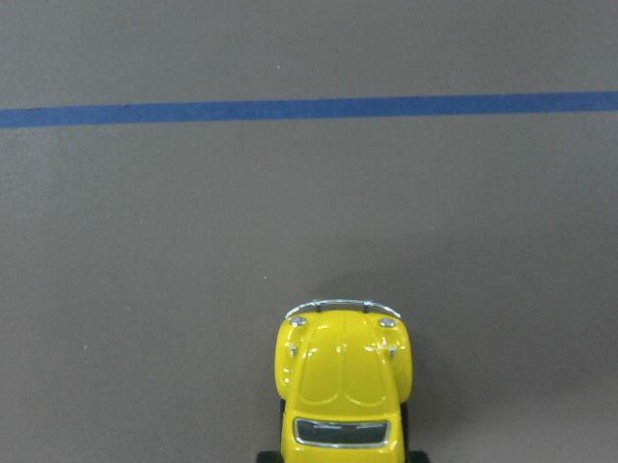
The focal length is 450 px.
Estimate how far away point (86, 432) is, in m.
0.18
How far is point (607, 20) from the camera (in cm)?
22.5
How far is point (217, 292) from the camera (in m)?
0.19
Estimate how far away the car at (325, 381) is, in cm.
14.7
